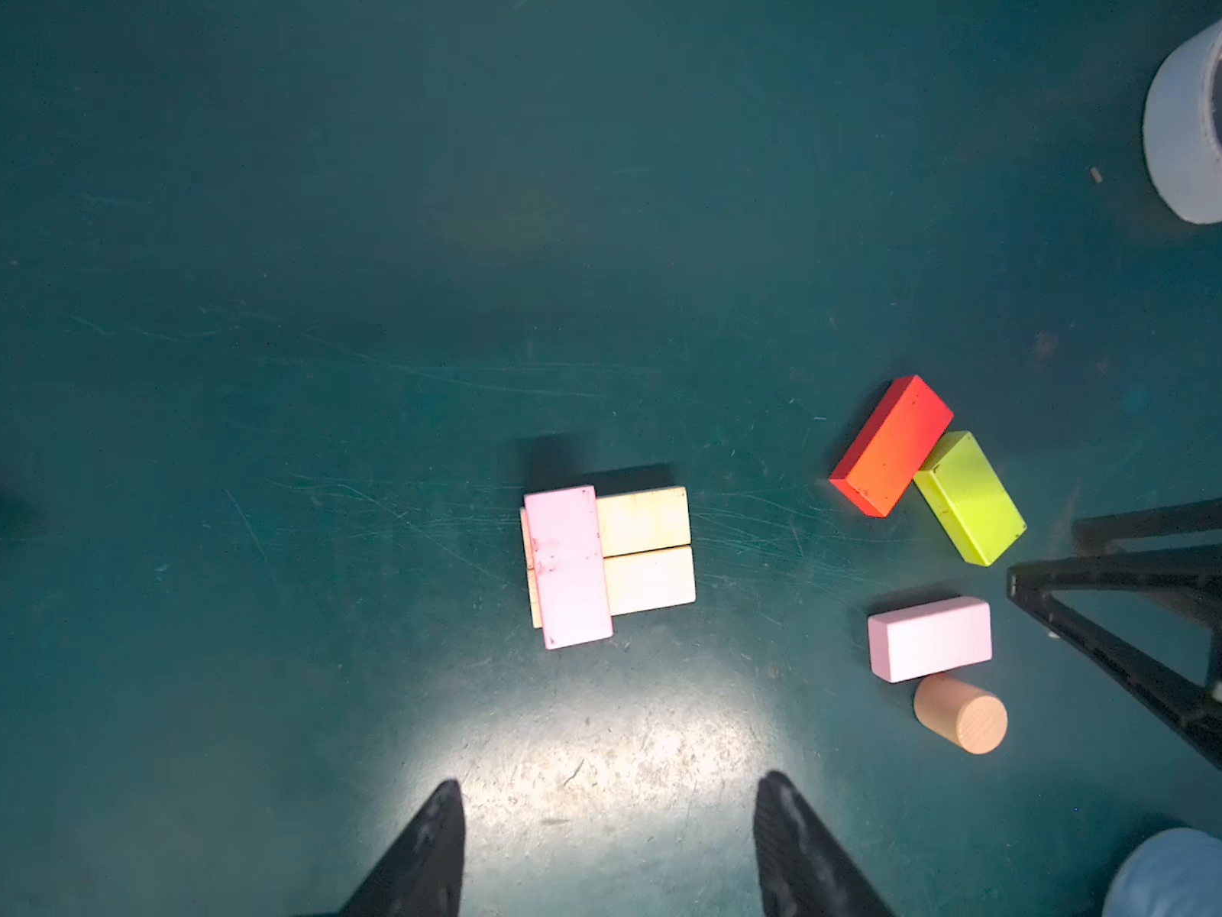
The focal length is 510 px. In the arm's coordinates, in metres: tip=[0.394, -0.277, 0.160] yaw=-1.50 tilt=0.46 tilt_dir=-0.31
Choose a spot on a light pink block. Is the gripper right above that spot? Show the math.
Light pink block: at (567, 568)
Going straight down, the gripper lands at: (551, 615)
Error right in the image ≈ 0.006 m
Error up in the image ≈ 0.019 m
Image right, in the arm's axes = (cos(yaw), sin(yaw)) = (cos(-1.50), sin(-1.50)) = (0.071, -0.997)
Image up, in the arm's axes = (-sin(yaw), cos(yaw)) = (0.997, 0.071)
Move = error right × image right + error up × image up = 0.006 × (0.071, -0.997) + 0.019 × (0.997, 0.071) = (0.019, -0.005) m
Goal = tip + move = (0.394, -0.277) + (0.019, -0.005) = (0.413, -0.282) m
Length of the move = √(0.019² + (-0.005)²) = 0.01965 m
Lined up (within 0.02 m)? 0.01965 < 0.02, so yes
